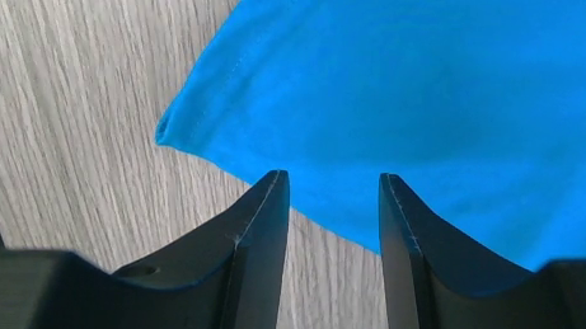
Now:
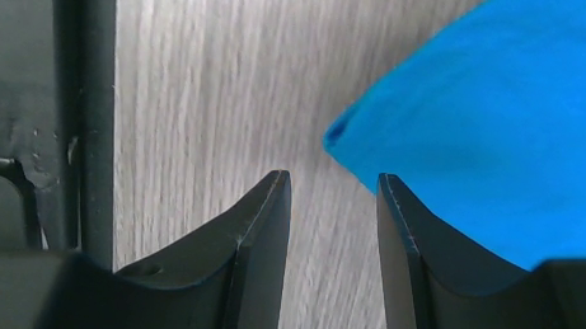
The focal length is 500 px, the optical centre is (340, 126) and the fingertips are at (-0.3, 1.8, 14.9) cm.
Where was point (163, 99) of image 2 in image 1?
[6, 120]
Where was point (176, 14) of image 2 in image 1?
out of view
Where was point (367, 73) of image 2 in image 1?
[191, 56]
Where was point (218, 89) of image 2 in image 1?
[54, 101]
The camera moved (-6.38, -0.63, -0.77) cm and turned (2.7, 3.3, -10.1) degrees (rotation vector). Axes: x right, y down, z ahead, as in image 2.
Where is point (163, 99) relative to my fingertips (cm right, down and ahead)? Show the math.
In image 1: (6, 120)
Lens distortion: small
With the camera's turn undone = (6, 120) rotated by (-2.7, -3.3, 10.1) degrees = (-32, 80)
Shift in x = -32 - 163 = -195 px
Pixels from centre = -32 - 340 = -372 px
Depth = (focal length × move right - pixels from centre × move ahead) / shift = (500 × (-6.38) - (-372) × (-0.77)) / (-195) = (-3190 - 286.44) / (-195) = -3476.44 / (-195) = 17.8 cm
Right of the camera = (x - centre x) × depth / focal length = (163 - 340) × 17.8 / 500 = -6.3 cm
Down from the camera = (y - centre y) × depth / focal length = (99 - 126) × 17.8 / 500 = -1.0 cm
From the fingertips = (right, down, depth) - fingertips = (-6.3, -1.0, 17.8) - (-0.3, 1.8, 14.9) = (-6.0, -2.8, 2.9) cm
Is that point where the fingertips would close? no
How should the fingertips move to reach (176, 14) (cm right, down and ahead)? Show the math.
In image 1: out of view, so can't triangulate
Depth by eye ≈ 16.3 cm
Right of the camera = (x - centre x) × depth / focal length = (176 - 340) × 16.3 / 500 = -5.3 cm
Down from the camera = (y - centre y) × depth / focal length = (14 - 126) × 16.3 / 500 = -3.7 cm
From the fingertips = (right, down, depth) - fingertips = (-5.3, -3.7, 16.3) - (-0.3, 1.8, 14.9) = (-5.0, -5.5, 1.4) cm
Is that point where the fingertips would close? no
